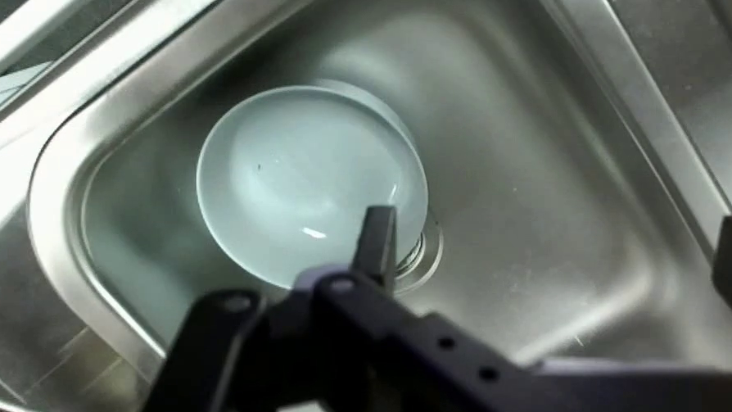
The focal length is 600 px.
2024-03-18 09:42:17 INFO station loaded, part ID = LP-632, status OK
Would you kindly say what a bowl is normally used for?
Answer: A bowl is normally used for holding or serving food.
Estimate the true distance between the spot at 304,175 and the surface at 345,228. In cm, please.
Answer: 6.1
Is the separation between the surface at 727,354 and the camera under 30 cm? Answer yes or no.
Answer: no
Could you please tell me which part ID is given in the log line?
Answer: LP-632
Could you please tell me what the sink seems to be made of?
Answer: The sink seems to be made of stainless steel.
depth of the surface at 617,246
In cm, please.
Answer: 52.6
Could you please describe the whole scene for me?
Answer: The photo looks down into a shiny metal sink with a pale, rounded bowl resting in it, partly over the drain. A dark gripper reaches in from the bottom of the view, and metal counter surfaces surround the sink.
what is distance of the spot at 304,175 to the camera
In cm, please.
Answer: 53.8
